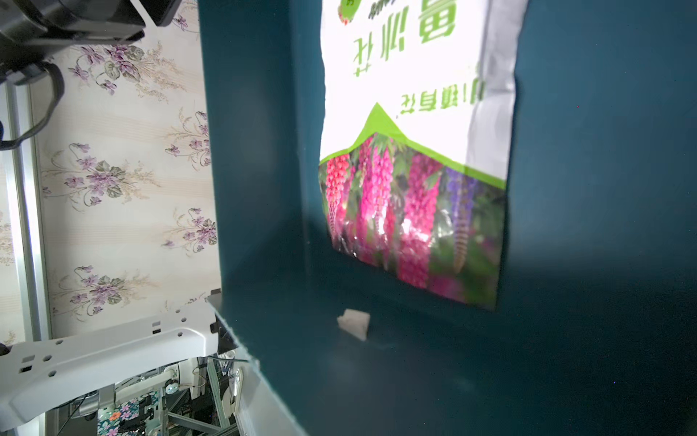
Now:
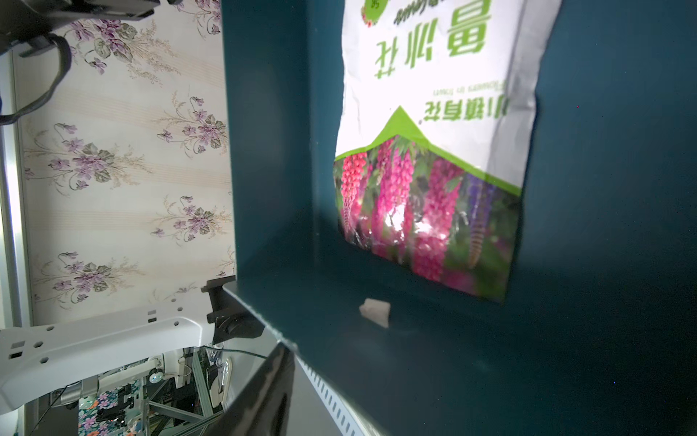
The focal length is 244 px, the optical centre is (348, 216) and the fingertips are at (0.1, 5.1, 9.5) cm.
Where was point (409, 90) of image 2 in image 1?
[385, 84]
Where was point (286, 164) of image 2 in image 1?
[273, 172]
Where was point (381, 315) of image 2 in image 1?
[359, 326]
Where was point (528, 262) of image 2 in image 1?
[518, 262]
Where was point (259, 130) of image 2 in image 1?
[241, 135]
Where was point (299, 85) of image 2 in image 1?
[283, 90]
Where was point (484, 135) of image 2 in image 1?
[461, 123]
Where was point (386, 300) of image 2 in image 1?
[367, 310]
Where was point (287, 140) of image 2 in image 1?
[272, 145]
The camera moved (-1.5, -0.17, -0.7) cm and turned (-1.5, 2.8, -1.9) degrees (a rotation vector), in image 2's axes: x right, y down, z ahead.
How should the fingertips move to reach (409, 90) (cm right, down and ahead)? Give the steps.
In image 1: (385, 84)
Lens distortion: small
With the camera's turn undone = (385, 84) rotated by (1.5, -2.8, 1.9) degrees = (378, 78)
Shift in x = 378 − 409 = -31 px
Pixels from centre = 378 − 348 = 30 px
Depth = (focal length × move right − pixels from centre × move ahead) ÷ shift = (244 × (-1.5) − 30 × (-0.7)) ÷ (-31) = (-366 − (-21)) ÷ (-31) = -345 ÷ (-31) = 11.1 cm
Right of the camera ≈ 2.7 cm
Down from the camera ≈ -5.4 cm
Offset = (right, down, depth) − fingertips = (2.7, -5.4, 11.1) − (0.1, 5.1, 9.5) = (2.6, -10.5, 1.6) cm
Between the fingers? no
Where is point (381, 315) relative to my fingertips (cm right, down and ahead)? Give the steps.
In image 1: (359, 326)
Lens distortion: small
With the camera's turn undone = (359, 326) rotated by (1.5, -2.8, 1.9) degrees = (344, 318)
Shift in x = 344 − 381 = -37 px
Pixels from centre = 344 − 348 = -4 px
Depth = (focal length × move right − pixels from centre × move ahead) ÷ shift = (244 × (-1.5) − (-4) × (-0.7)) ÷ (-37) = (-366 − 2.8) ÷ (-37) = -368.8 ÷ (-37) = 10.0 cm
Right of the camera ≈ 1.3 cm
Down from the camera ≈ 3.7 cm
Offset = (right, down, depth) − fingertips = (1.3, 3.7, 10.0) − (0.1, 5.1, 9.5) = (1.2, -1.4, 0.5) cm
Between the fingers? maybe
